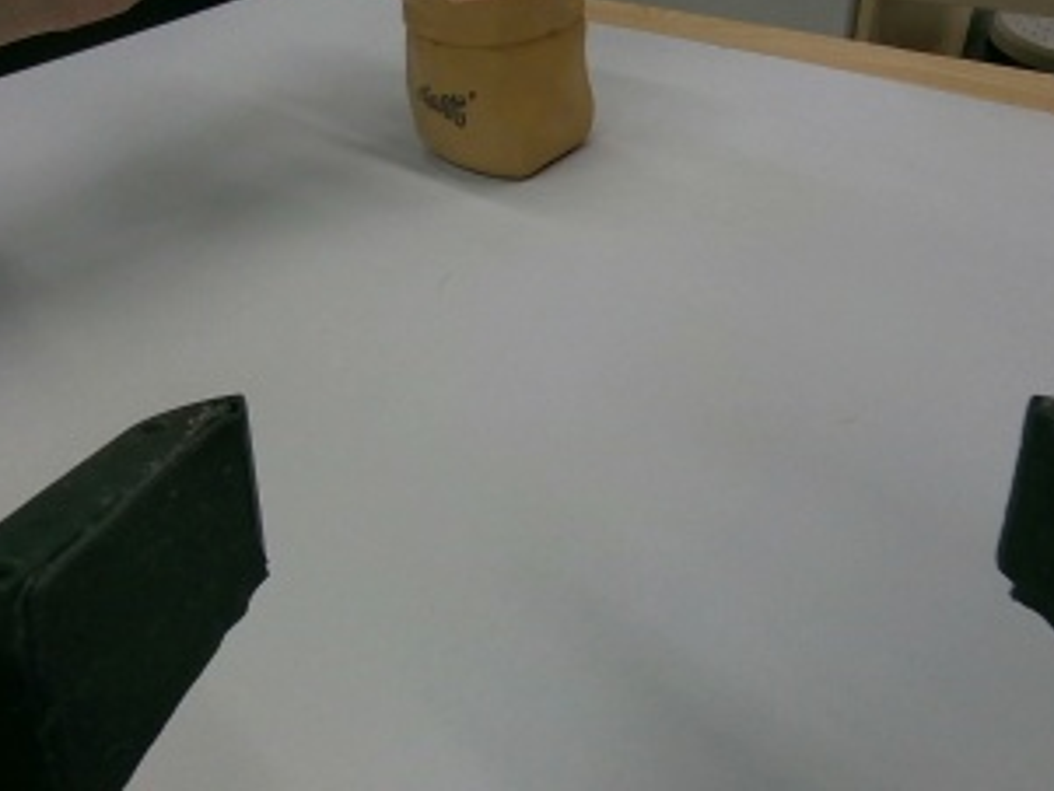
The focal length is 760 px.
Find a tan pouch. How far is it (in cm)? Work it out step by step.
Location: (495, 47)
Edge pixels: (406, 75), (584, 59)
Size in pixels = √((584 − 406)² + (75 − 59)²) = 179 px
Physical size ≈ 7.5 cm
Depth = focal length × physical size ÷ size in pixels = 760 × 7.5 ÷ 179 = 31.8 cm
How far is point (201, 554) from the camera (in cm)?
7.4
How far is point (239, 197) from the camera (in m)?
0.343
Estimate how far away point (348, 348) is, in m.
0.254
